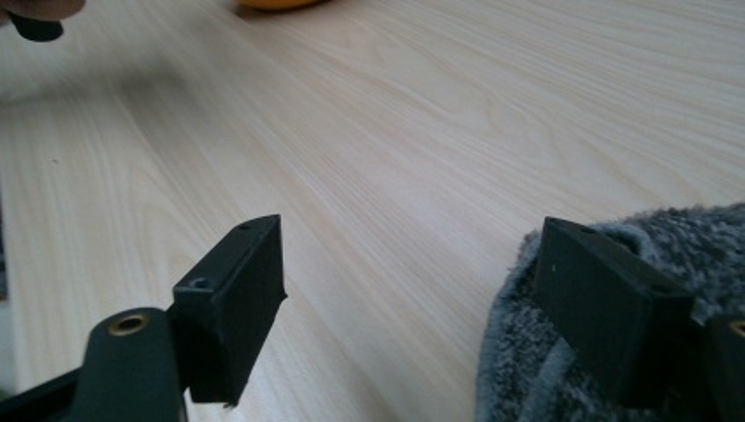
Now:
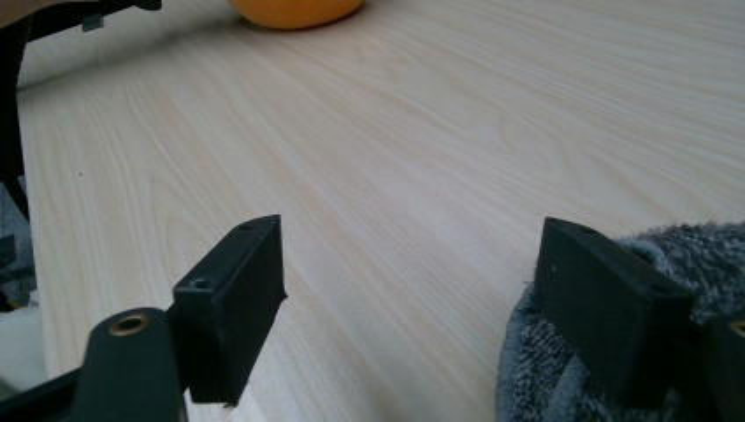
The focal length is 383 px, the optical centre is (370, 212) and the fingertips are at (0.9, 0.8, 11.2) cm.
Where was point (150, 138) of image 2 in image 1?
[128, 123]
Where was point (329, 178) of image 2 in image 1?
[312, 164]
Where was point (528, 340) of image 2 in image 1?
[510, 328]
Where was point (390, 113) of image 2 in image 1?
[376, 97]
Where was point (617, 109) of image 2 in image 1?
[607, 92]
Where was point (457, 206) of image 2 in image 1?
[442, 192]
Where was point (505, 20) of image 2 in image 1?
[494, 1]
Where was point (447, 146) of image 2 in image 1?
[433, 131]
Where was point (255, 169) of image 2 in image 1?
[236, 155]
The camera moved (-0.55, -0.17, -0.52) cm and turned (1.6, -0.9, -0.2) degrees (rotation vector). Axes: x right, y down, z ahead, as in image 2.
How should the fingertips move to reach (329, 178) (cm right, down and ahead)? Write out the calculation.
In image 1: (312, 164)
Lens distortion: small
Corrected for the turn = (312, 164) rotated by (-1.6, 0.9, 0.2) degrees = (318, 175)
Shift in x = 318 - 329 = -11 px
Pixels from centre = 318 - 370 = -52 px
Depth = (focal length * move right - pixels from centre * move ahead) / shift = (383 * (-0.55) - (-52) * (-0.52)) / (-11) = (-210.65 - 27.04) / (-11) = -237.69 / (-11) = 21.6 cm
Right of the camera = (x - centre x) * depth / focal length = (329 - 370) * 21.6 / 383 = -2.3 cm
Down from the camera = (y - centre y) * depth / focal length = (178 - 212) * 21.6 / 383 = -1.9 cm
Offset = (right, down, depth) - fingertips = (-2.3, -1.9, 21.6) - (0.9, 0.8, 11.2) = (-3.2, -2.7, 10.4) cm
Between the fingers? no
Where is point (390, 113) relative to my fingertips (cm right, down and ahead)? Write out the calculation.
In image 1: (376, 97)
Lens distortion: small
Corrected for the turn = (376, 97) rotated by (-1.6, 0.9, 0.2) degrees = (382, 109)
Shift in x = 382 - 390 = -8 px, too small to triangulate
Estimated depth: about 24.1 cm
Right of the camera = (x - centre x) * depth / focal length = (390 - 370) * 24.1 / 383 = 1.3 cm
Down from the camera = (y - centre y) * depth / focal length = (113 - 212) * 24.1 / 383 = -6.2 cm
Offset = (right, down, depth) - fingertips = (1.3, -6.2, 24.1) - (0.9, 0.8, 11.2) = (0.4, -7.0, 12.9) cm
Between the fingers? no
